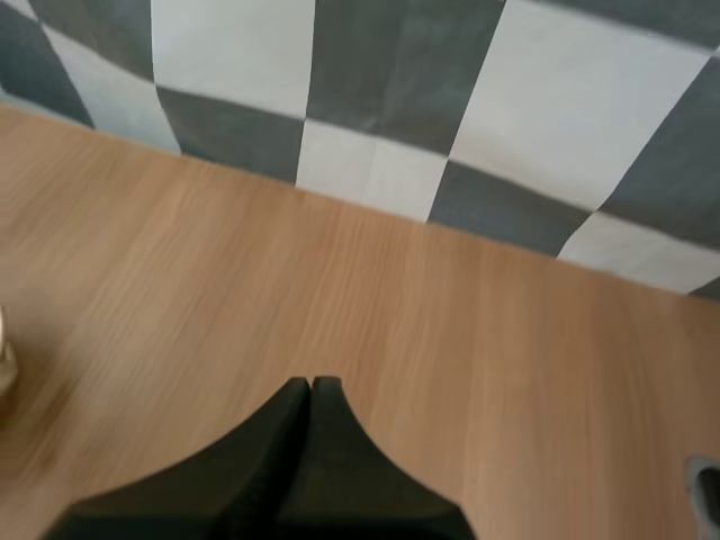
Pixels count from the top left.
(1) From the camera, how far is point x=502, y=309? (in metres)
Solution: around 0.457 m
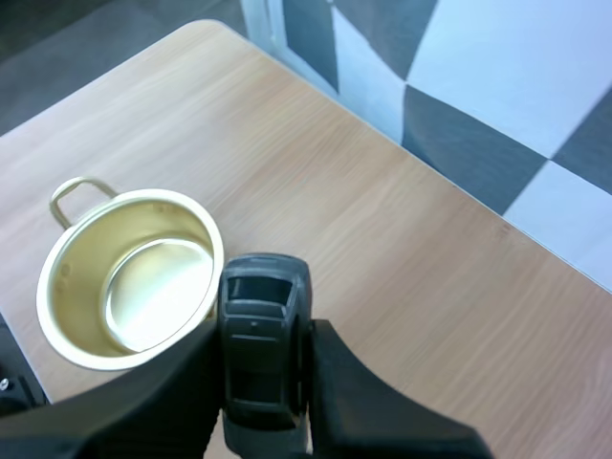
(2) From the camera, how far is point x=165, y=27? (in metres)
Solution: around 1.754 m
